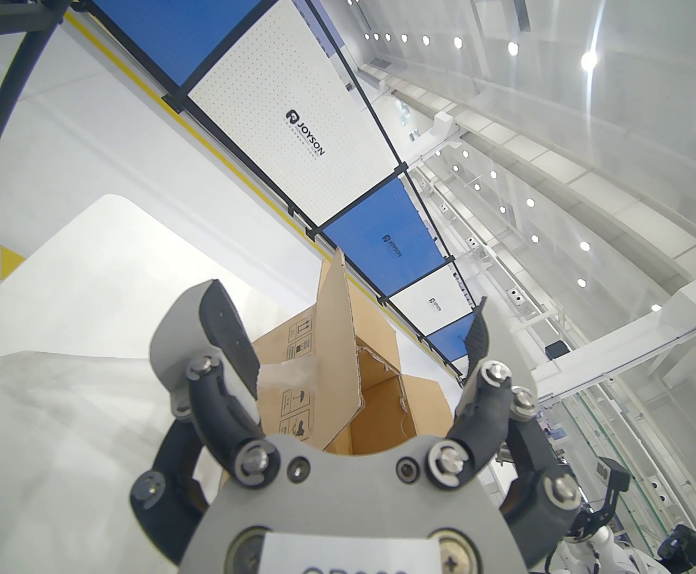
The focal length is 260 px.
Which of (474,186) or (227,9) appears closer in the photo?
(227,9)

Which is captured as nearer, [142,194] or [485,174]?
[142,194]

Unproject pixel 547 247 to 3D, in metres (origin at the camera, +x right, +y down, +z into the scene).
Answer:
(6.505, -1.339, 8.550)

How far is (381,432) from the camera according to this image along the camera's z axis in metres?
0.54

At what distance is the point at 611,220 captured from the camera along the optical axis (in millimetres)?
6092

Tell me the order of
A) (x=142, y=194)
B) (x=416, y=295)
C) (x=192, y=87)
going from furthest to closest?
(x=416, y=295), (x=192, y=87), (x=142, y=194)

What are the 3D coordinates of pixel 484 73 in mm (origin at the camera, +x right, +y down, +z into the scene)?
(4159, -6876, 7908)

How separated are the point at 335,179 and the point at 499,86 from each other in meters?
9.19

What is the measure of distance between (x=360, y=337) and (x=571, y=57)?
9168 millimetres

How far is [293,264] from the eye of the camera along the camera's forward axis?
2.07 metres

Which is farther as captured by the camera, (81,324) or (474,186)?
(474,186)

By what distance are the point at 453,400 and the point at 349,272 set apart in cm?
297.0

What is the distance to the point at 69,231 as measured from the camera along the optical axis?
0.31 meters

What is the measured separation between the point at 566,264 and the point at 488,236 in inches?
104.14

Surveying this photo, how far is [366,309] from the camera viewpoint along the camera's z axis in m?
0.59

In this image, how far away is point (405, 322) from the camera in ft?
13.32

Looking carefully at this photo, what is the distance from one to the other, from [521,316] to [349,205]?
7980 millimetres

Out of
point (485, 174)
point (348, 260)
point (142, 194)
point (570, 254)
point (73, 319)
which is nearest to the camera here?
point (73, 319)

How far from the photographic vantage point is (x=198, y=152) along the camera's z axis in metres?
1.70

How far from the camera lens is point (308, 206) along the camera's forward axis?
2.46m

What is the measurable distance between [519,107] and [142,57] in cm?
980.9

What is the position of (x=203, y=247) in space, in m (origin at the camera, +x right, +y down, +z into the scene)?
(-0.780, -0.209, 1.321)

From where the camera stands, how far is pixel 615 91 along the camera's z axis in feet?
16.82
